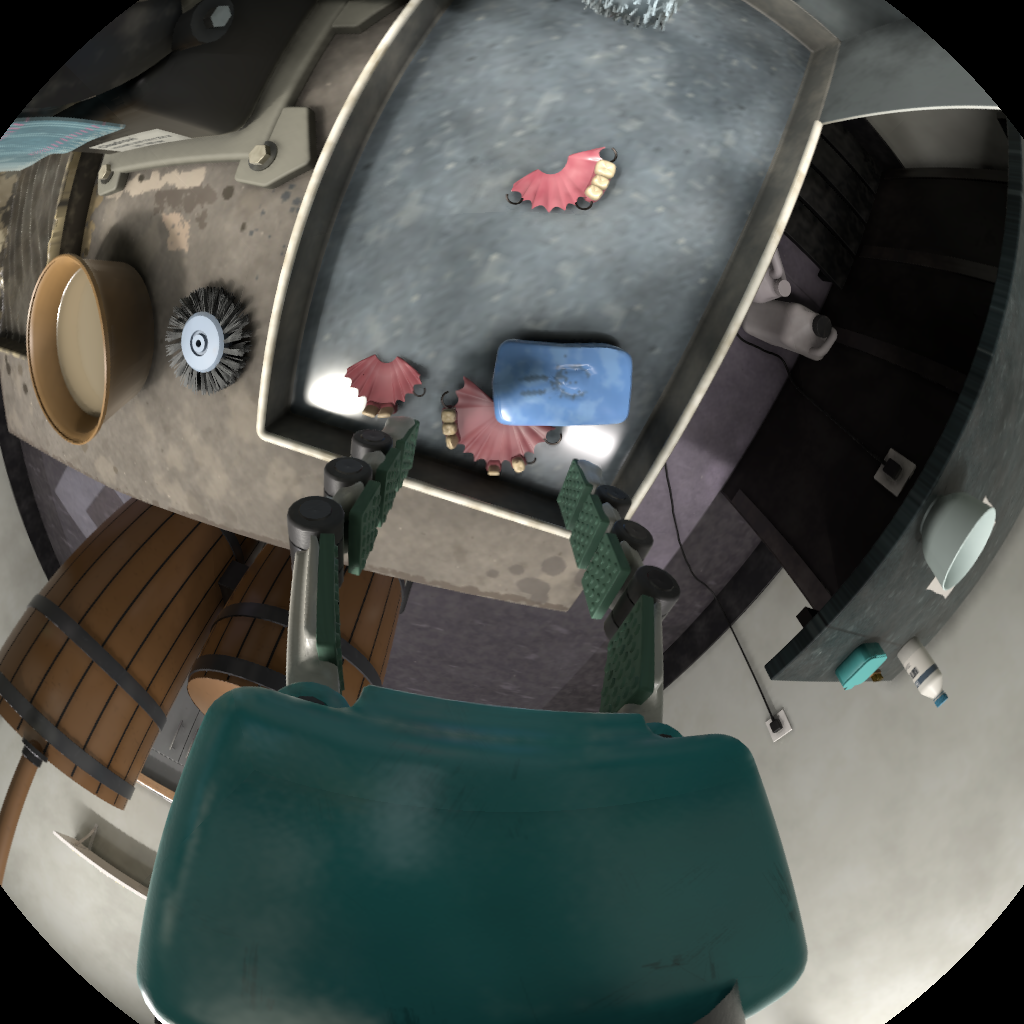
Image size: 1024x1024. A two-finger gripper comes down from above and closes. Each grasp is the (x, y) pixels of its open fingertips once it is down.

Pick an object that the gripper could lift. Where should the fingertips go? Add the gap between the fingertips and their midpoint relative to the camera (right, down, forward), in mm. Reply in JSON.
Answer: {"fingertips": [[557, 435], [564, 318]], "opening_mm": 59, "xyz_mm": [23, -63, 173]}

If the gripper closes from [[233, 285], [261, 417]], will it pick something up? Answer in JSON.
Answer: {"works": false, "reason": "blocked"}

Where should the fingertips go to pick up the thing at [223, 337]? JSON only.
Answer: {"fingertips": [[200, 272], [223, 406]]}

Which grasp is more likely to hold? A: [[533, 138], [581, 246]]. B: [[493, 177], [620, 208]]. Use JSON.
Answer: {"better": "B", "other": "slips"}

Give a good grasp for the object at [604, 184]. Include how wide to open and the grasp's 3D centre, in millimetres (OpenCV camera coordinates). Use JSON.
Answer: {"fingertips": [[523, 225], [624, 151]], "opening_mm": 63, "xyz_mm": [28, -144, 124]}

